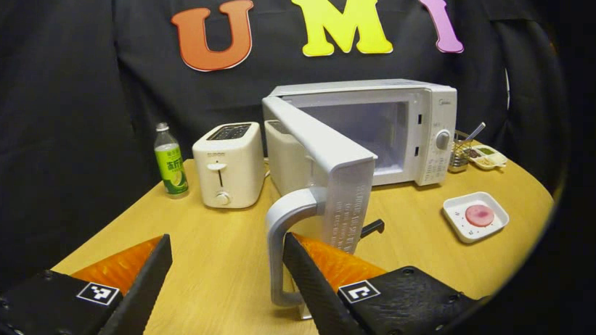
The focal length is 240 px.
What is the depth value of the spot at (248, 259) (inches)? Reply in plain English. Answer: The camera is separated from the spot at (248, 259) by 13.1 in.
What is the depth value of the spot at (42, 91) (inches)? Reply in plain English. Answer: The camera is separated from the spot at (42, 91) by 12.9 in.
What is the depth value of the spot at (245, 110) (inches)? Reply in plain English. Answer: The camera is separated from the spot at (245, 110) by 29.3 in.
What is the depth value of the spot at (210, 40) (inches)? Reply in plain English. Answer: The camera is separated from the spot at (210, 40) by 24.9 in.
